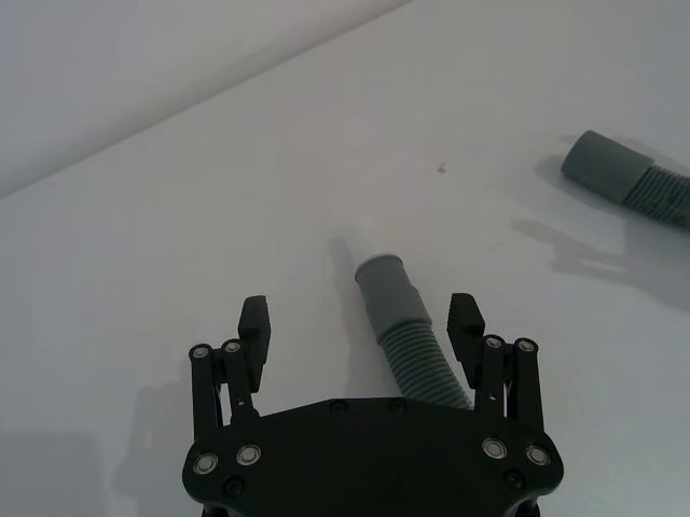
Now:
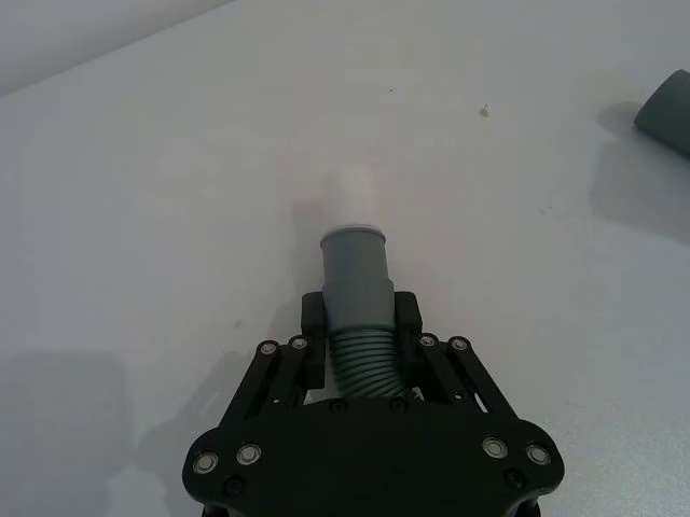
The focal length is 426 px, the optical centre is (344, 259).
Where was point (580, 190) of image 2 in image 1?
[521, 228]
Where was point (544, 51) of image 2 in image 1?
[489, 115]
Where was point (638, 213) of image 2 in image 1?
[568, 245]
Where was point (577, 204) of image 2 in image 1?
[519, 240]
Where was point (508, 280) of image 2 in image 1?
hidden
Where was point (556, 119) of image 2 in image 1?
[500, 171]
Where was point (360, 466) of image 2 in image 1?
on the gripper
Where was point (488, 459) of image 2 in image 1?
on the gripper
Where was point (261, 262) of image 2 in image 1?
hidden
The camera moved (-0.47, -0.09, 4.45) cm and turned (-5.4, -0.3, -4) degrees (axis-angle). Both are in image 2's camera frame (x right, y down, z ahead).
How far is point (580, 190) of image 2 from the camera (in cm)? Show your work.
Same point in image 1: (521, 228)
Lens distortion: small
With the camera's turn undone = (521, 228) rotated by (5.4, 0.3, 4) degrees = (529, 200)
Disparity in x = 529 − 580 = -51 px
Pixels from centre = 529 − 344 = 185 px
Depth = (focal length × move right − pixels from centre × move ahead) ÷ disparity = (426 × (-0.47) − 185 × 4.45) ÷ (-51) = (-200.22 − 823.25) ÷ (-51) = -1023.47 ÷ (-51) = 20.1 cm
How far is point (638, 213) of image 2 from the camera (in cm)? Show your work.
Same point in image 1: (568, 245)
Lens distortion: small
With the camera's turn undone = (568, 245) rotated by (5.4, 0.3, 4) degrees = (574, 220)
Disparity in x = 574 − 638 = -64 px
Pixels from centre = 574 − 344 = 230 px
Depth = (focal length × move right − pixels from centre × move ahead) ÷ disparity = (426 × (-0.47) − 230 × 4.45) ÷ (-64) = (-200.22 − 1023.5) ÷ (-64) = -1223.72 ÷ (-64) = 19.1 cm
